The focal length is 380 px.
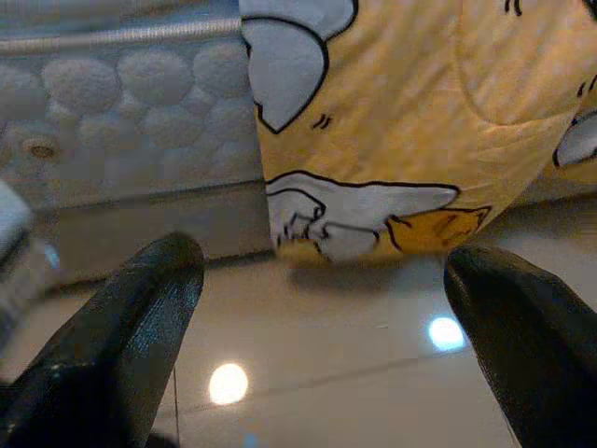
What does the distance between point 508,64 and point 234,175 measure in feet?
1.16

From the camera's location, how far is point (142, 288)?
0.07 metres

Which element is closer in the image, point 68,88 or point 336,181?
point 68,88

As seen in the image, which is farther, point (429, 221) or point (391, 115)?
point (429, 221)

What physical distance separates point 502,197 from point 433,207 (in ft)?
0.32

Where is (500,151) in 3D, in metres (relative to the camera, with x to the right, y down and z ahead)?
(0.251, -0.087, 0.468)

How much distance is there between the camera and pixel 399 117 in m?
0.43

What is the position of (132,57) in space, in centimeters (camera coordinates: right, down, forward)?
(-15.8, -15.8, 36.2)

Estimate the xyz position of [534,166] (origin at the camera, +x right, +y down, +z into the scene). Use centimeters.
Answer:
(30.8, -7.2, 49.0)

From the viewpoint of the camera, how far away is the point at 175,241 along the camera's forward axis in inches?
3.58

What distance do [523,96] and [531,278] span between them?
17.21 inches

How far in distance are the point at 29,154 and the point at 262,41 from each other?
0.30 m

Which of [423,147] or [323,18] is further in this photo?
[423,147]

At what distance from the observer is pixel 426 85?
1.332ft

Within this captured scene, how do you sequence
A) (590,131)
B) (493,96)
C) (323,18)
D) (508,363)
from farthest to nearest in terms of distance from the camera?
(590,131), (493,96), (323,18), (508,363)

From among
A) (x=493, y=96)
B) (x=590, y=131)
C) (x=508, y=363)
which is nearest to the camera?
(x=508, y=363)

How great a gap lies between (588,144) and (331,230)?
0.38 metres

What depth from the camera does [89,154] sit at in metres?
0.45

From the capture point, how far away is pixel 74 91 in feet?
1.24

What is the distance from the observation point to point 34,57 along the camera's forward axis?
34.6 centimetres

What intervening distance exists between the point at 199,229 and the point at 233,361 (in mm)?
251

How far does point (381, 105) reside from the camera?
1.371 ft

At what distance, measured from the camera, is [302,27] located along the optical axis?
35.3cm
